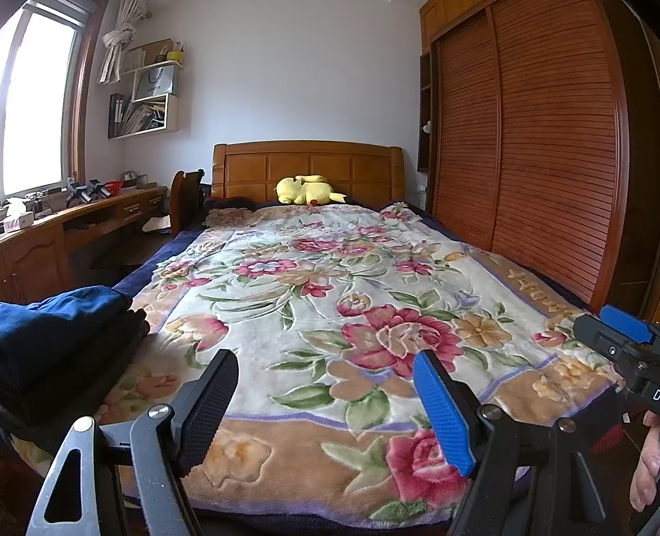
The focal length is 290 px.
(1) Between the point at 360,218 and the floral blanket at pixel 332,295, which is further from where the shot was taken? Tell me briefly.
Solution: the point at 360,218
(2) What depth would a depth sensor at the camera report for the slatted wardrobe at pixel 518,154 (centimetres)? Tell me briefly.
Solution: Estimated at 95 cm.
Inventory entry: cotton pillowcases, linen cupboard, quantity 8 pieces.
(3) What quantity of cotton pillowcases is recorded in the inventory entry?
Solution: The inventory entry records 8 pieces.
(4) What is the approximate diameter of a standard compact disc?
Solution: About 12 centimetres
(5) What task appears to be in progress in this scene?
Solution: Possibly tidying or folding bedroom fabrics
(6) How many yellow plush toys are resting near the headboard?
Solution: One
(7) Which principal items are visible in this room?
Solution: Bed, blanket, plush toy, wardrobe, desk, wall shelf, folded fabric, window, grippers
